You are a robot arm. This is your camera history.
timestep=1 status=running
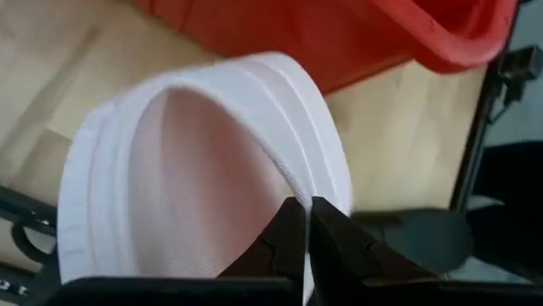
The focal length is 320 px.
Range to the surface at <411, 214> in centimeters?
39.0 cm
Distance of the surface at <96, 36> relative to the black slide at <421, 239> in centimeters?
41.3 cm
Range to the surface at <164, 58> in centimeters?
31.7 cm
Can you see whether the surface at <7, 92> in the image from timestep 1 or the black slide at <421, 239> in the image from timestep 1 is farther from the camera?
The black slide at <421, 239> in the image from timestep 1
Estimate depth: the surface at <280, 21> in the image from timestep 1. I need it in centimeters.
23.4 cm
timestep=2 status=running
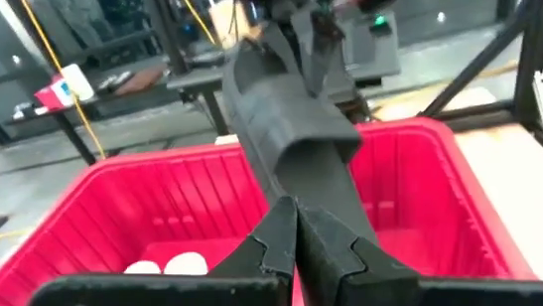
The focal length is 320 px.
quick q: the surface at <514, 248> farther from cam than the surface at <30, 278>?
Nope
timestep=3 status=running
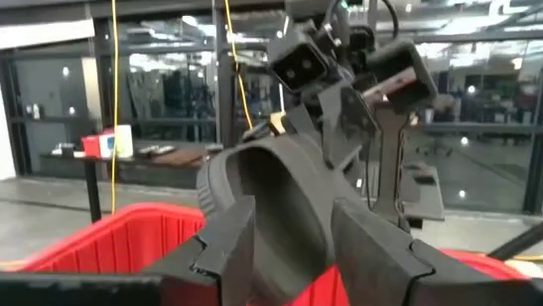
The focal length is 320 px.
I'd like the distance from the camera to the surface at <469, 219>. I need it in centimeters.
308.0 cm
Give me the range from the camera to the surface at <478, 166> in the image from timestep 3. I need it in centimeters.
324.0 cm
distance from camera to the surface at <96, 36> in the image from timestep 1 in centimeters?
29.5 cm
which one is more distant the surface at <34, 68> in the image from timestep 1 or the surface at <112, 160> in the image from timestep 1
The surface at <34, 68> in the image from timestep 1
